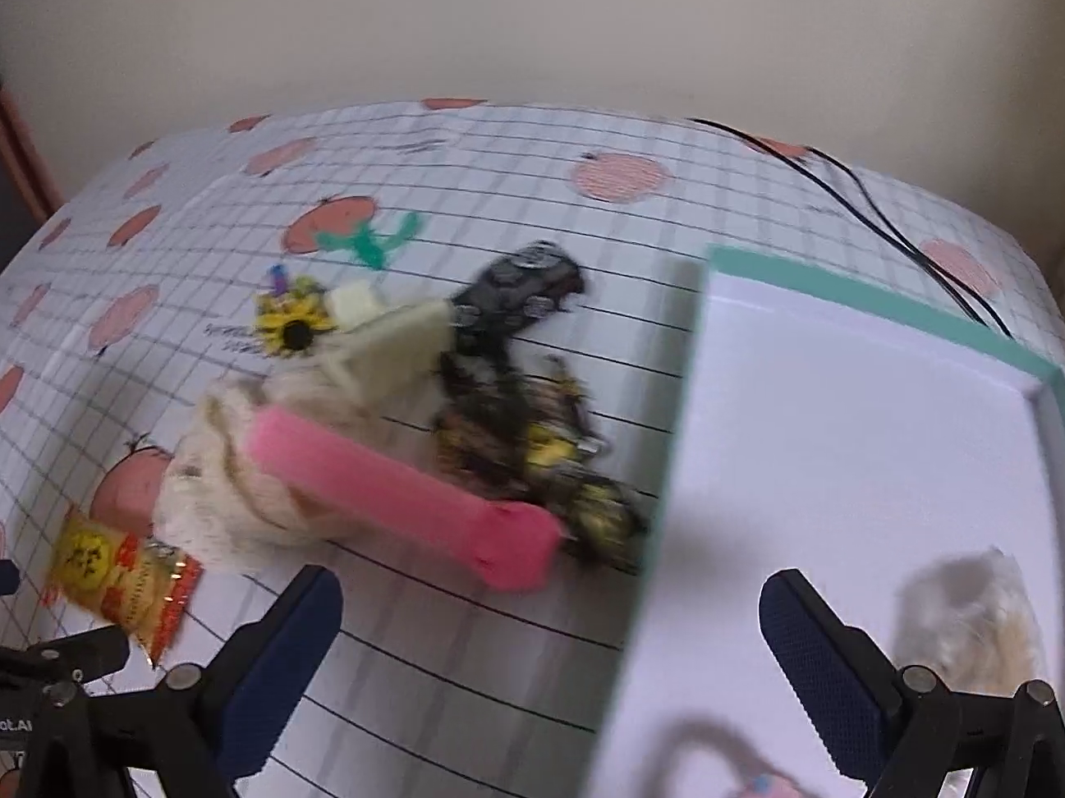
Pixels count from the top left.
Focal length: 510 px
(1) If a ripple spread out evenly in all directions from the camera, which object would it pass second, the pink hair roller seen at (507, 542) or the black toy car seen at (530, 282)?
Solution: the black toy car
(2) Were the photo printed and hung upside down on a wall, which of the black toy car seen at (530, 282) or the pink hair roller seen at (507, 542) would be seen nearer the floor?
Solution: the black toy car
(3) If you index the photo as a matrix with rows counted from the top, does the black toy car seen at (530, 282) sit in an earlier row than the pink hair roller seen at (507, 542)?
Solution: yes
